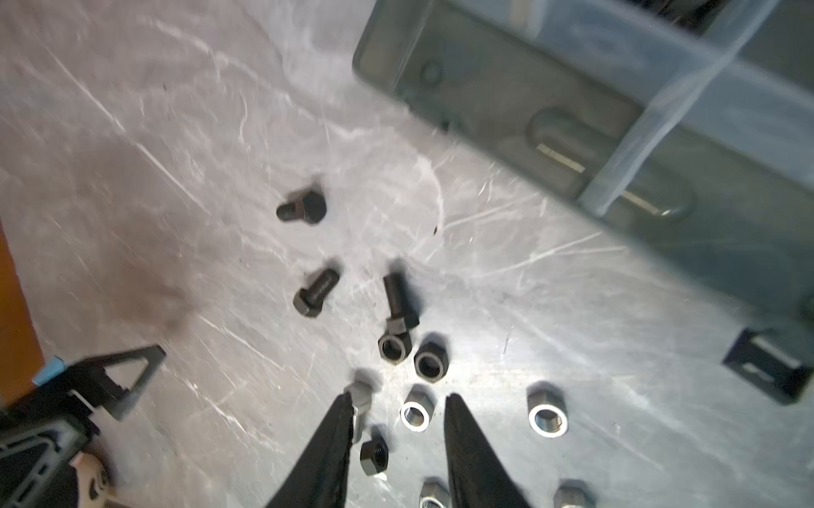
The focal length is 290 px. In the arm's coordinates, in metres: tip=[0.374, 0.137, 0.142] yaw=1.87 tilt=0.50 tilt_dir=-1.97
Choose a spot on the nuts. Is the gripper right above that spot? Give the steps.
Nuts: at (414, 415)
Spot straight below the gripper: (461, 293)
Gap right in the picture ≈ -0.034 m
Gap up in the picture ≈ -0.098 m
Picture right, in the arm's axes = (cos(yaw), sin(yaw)) = (cos(1.87), sin(1.87)) = (-0.295, 0.956)
Picture up, in the arm's axes = (-sin(yaw), cos(yaw)) = (-0.956, -0.295)
Move = gap right * picture right + gap up * picture up = -0.034 * (-0.295, 0.956) + (-0.098) * (-0.956, -0.295) = (0.104, -0.004) m
Goal = tip + move = (0.374, 0.137) + (0.104, -0.004) = (0.478, 0.133) m
Distance to move = sqrt(0.104^2 + (-0.004)^2) = 0.104 m
Lined up (within 0.02 m)? 0.104 >= 0.02, so no
